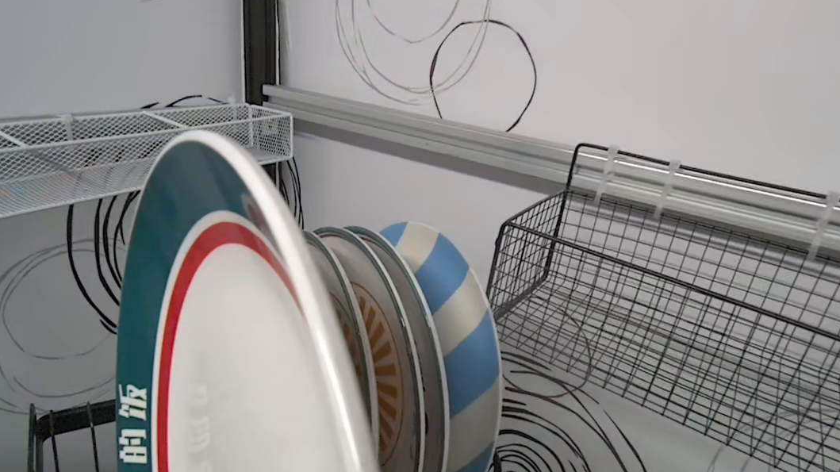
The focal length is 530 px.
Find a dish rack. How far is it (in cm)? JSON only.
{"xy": [803, 352], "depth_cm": 43.6}
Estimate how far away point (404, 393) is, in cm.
28.2
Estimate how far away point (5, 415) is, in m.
0.57
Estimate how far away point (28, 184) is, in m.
0.46
